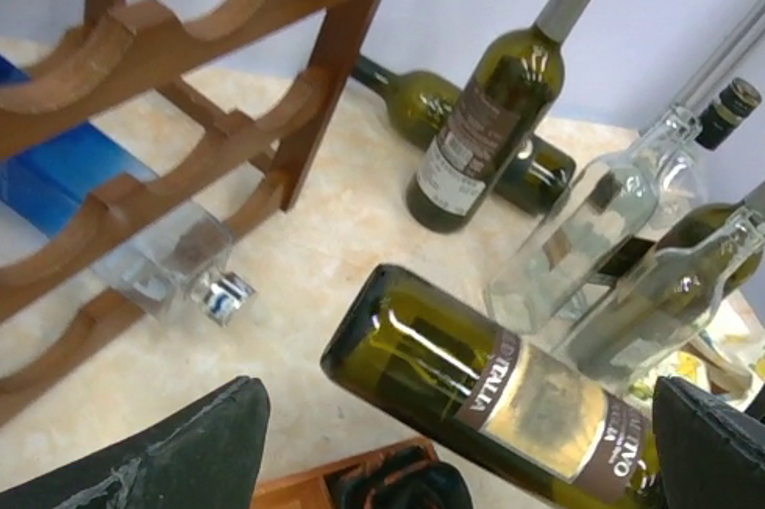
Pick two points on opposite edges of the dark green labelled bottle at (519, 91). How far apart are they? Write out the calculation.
Physical span: about 7.2 cm
Edge pixels: (477, 65), (549, 109)
Apparent span = sqrt((549 - 477)^2 + (109 - 65)^2) = 84 px
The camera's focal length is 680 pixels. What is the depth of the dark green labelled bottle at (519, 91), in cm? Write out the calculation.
Distance = focal length * physical span / apparent span = 680 * 7.2 / 84 = 58.3 cm
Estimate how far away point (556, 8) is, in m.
0.526
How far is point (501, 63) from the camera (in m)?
0.560
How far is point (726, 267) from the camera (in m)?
0.468
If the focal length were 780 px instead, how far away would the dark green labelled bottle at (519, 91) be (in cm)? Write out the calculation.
Distance = focal length * physical span / apparent span = 780 * 7.2 / 84 = 66.9 cm
